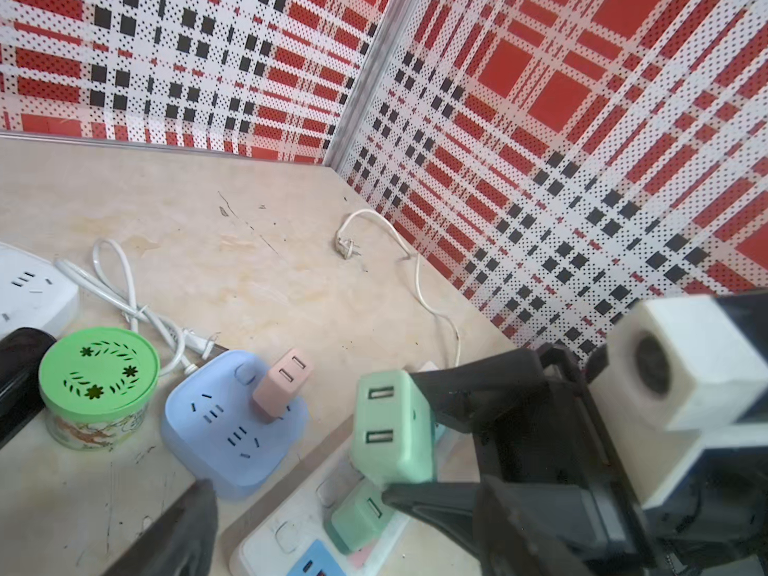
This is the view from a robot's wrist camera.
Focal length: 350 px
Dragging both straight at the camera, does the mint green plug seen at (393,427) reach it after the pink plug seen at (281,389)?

no

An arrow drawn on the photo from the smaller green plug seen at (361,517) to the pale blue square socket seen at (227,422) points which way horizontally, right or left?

left

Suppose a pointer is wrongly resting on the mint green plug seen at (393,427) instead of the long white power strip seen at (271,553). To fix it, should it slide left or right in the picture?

left

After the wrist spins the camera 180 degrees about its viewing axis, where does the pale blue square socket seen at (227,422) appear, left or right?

right

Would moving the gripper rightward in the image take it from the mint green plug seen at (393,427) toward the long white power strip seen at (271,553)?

no

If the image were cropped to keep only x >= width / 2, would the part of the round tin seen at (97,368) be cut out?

yes

